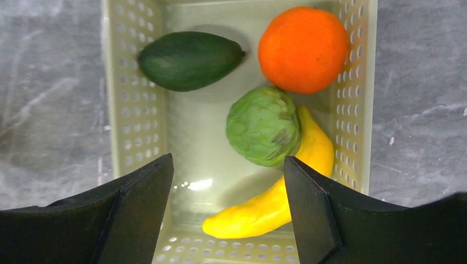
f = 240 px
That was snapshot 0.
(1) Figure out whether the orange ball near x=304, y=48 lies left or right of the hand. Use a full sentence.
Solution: In this image, the orange ball near x=304, y=48 sits on the gripper's right.
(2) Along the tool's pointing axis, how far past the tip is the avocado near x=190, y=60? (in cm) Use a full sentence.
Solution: The forward distance from the fingertips along the gripper's pointing direction to the avocado near x=190, y=60 is 10 cm.
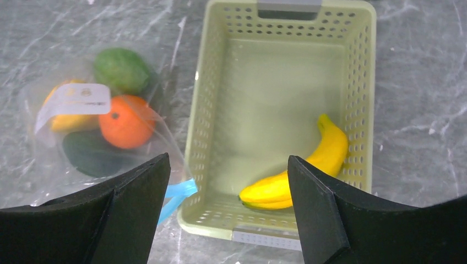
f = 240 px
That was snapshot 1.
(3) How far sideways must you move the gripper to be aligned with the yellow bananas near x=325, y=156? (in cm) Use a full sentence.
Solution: The side offset from the fingertips to the yellow bananas near x=325, y=156 works out to 11 cm right.
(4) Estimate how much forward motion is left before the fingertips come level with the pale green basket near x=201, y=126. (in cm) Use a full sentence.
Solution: Projected onto the approach axis, the distance from the fingertips to the pale green basket near x=201, y=126 comes to 12 cm.
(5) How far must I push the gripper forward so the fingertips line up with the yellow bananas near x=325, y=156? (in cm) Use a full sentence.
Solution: The forward distance from the fingertips along the gripper's pointing direction to the yellow bananas near x=325, y=156 is 8 cm.
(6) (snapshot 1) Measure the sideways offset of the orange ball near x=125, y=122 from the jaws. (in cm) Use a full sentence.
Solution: The lateral shift required before the jaws line up with the orange ball near x=125, y=122 is 14 cm left.
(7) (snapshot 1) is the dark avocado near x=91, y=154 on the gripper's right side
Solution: No.
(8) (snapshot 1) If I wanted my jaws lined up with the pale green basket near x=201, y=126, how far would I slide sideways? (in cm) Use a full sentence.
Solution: The side offset from the fingertips to the pale green basket near x=201, y=126 works out to 4 cm left.
